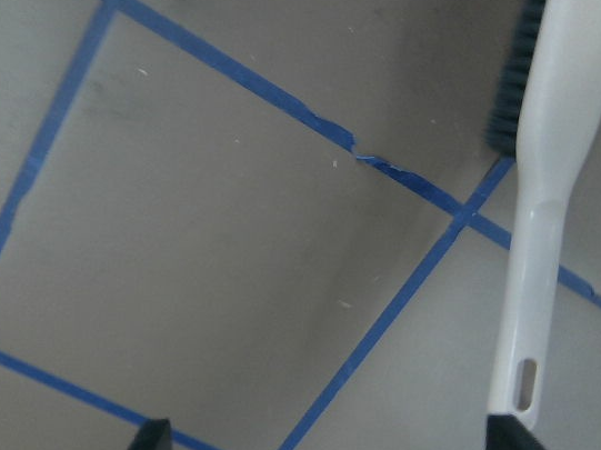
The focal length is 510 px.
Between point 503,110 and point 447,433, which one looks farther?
point 447,433

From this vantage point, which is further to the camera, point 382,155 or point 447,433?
point 447,433

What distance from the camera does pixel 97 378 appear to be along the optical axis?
348 millimetres

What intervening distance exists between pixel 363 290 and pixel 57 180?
200mm

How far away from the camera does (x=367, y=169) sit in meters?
0.309

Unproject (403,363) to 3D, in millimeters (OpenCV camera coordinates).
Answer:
(72, 96, 355)

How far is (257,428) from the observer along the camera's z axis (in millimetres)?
367

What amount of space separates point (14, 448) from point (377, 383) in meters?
0.266

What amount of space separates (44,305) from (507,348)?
27.9 centimetres

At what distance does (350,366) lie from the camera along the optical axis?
0.353 meters

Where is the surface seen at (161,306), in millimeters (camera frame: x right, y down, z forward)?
(-90, 53, 332)

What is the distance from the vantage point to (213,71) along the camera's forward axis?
287 millimetres

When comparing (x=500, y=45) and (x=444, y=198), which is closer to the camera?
(x=500, y=45)

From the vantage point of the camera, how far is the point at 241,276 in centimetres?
32.8

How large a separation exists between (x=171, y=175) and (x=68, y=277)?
0.096 meters

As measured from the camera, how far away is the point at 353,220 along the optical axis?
1.047ft

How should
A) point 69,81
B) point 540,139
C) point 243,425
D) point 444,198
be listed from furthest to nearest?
point 243,425 → point 444,198 → point 69,81 → point 540,139

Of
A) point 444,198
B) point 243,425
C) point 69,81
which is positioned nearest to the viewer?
point 69,81

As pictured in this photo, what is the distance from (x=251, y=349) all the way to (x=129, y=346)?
0.268ft

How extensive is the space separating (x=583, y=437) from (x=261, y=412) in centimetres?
24.2

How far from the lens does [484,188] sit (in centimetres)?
31.6

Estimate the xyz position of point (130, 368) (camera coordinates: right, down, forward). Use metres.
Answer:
(-0.116, 0.098, 0.346)

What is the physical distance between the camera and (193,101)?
0.291 m
